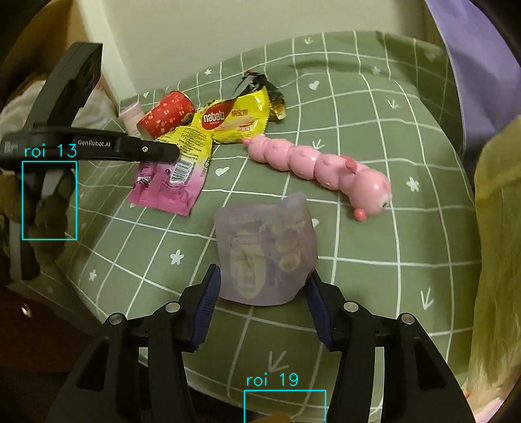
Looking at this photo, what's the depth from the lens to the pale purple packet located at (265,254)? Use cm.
roughly 13 centimetres
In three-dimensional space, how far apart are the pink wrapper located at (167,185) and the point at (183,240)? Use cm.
roughly 5 centimetres
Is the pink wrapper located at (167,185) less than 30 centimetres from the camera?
yes
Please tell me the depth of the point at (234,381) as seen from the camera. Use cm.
roughly 9 centimetres
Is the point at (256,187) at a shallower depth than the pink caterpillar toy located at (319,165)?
no
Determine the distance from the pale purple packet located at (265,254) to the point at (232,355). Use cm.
roughly 7 centimetres
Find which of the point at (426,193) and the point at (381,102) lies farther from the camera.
the point at (381,102)
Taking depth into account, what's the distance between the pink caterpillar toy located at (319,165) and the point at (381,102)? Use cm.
roughly 13 centimetres
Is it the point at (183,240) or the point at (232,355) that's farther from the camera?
the point at (183,240)
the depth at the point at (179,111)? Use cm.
roughly 26 centimetres
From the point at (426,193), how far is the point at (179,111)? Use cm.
roughly 33 centimetres
